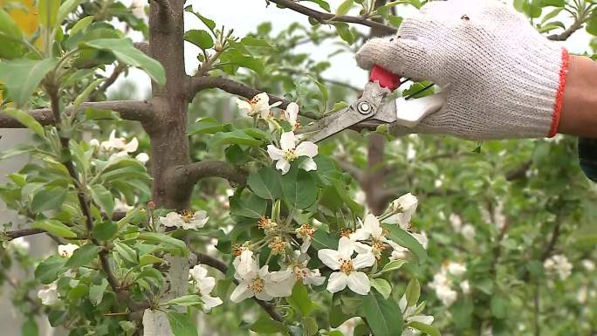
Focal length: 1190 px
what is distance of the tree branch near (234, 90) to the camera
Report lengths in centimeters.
Estimated at 100.3 cm.
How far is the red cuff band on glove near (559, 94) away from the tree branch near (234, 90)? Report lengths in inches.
Somewhere around 10.9 in.
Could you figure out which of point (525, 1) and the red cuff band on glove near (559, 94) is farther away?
It's point (525, 1).
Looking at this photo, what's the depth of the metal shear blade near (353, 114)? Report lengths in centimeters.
It's about 95.2 cm away.
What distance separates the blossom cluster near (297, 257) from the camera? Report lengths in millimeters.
912 mm.
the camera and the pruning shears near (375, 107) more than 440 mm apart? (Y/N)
Y
